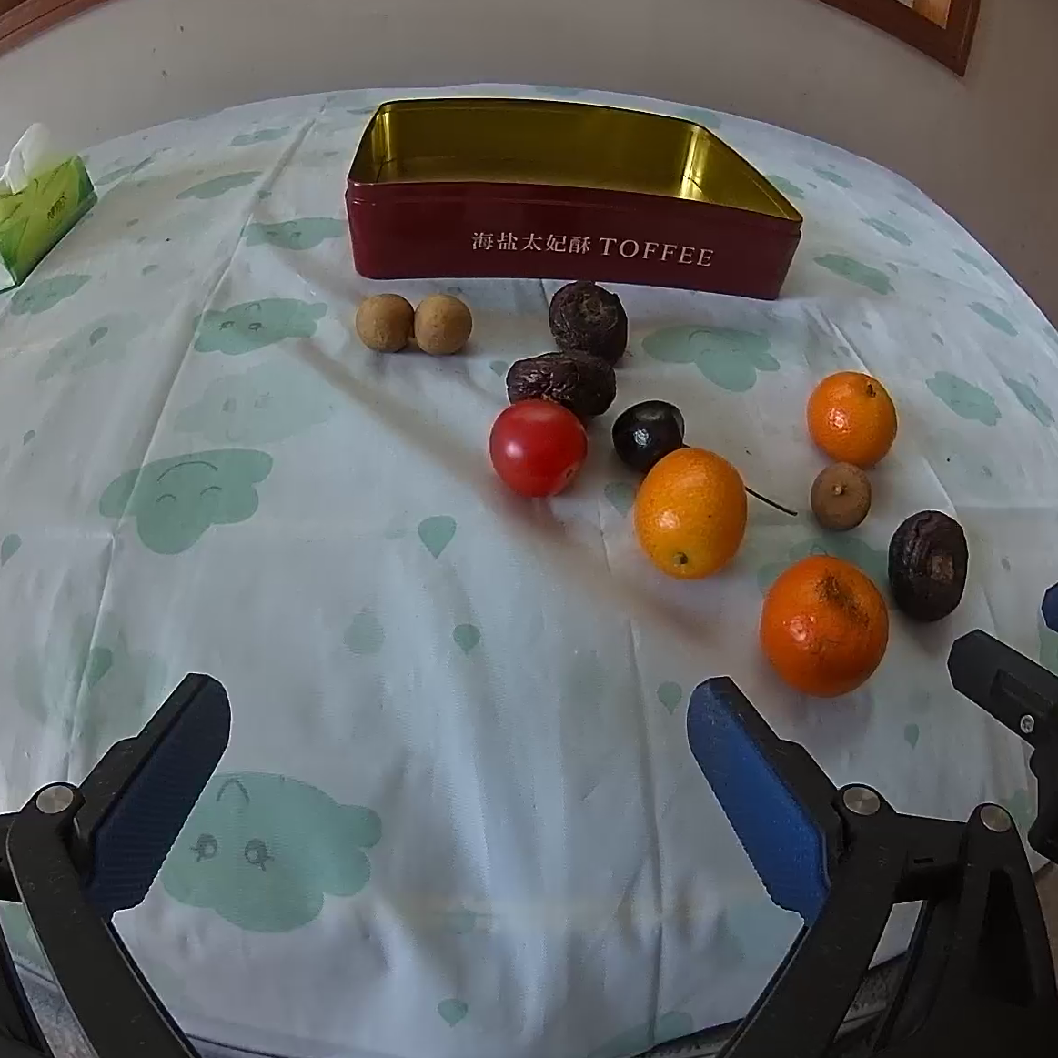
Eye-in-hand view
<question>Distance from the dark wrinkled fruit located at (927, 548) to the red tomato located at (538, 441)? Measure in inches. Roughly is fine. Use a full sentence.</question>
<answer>The distance separating the red tomato located at (538, 441) and the dark wrinkled fruit located at (927, 548) is roughly 6 in.</answer>
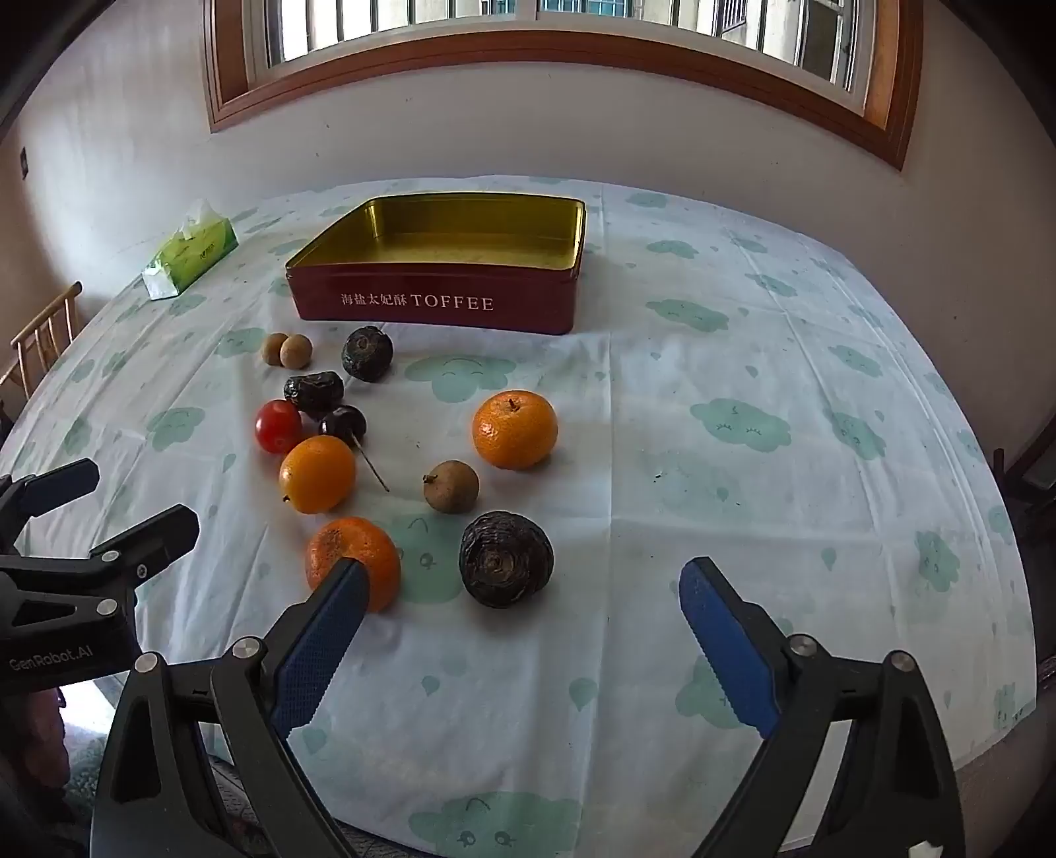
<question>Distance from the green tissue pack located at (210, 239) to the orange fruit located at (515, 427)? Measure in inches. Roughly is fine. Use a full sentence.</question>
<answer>The distance separating the orange fruit located at (515, 427) and the green tissue pack located at (210, 239) is roughly 22 in.</answer>
